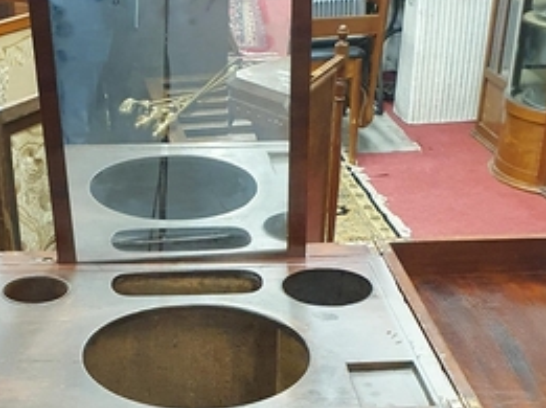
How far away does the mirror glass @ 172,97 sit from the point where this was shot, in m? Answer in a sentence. The mirror glass @ 172,97 appears at a camera distance of 2.103m.
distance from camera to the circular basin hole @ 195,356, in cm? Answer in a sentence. From the lens, the circular basin hole @ 195,356 is about 213.8cm away.
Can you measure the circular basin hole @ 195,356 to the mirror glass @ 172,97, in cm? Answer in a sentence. The 3D distance between the circular basin hole @ 195,356 and the mirror glass @ 172,97 comes to 32.9cm.
